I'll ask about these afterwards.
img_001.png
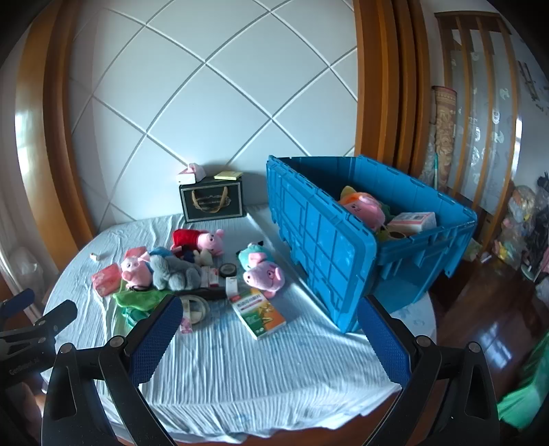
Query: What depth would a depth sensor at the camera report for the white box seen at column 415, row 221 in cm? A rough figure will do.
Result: 42
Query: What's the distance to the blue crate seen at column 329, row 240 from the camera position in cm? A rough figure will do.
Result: 36
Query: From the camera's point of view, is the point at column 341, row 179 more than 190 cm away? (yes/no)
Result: no
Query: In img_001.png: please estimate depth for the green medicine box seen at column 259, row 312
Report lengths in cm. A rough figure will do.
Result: 49
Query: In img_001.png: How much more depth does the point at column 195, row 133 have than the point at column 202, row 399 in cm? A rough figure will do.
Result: 52
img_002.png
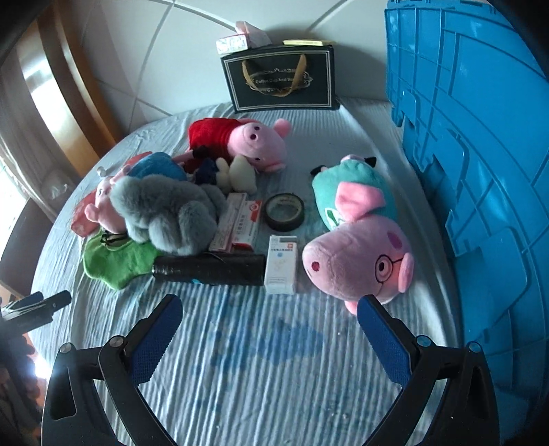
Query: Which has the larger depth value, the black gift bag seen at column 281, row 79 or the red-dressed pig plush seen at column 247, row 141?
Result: black gift bag
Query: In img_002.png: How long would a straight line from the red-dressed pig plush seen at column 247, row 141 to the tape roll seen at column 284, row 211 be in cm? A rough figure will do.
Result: 11
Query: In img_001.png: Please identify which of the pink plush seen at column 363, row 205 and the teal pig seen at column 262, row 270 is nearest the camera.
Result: pink plush
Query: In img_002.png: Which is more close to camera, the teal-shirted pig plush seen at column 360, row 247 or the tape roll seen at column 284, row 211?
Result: teal-shirted pig plush
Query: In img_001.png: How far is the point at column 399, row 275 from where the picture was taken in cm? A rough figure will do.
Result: 33
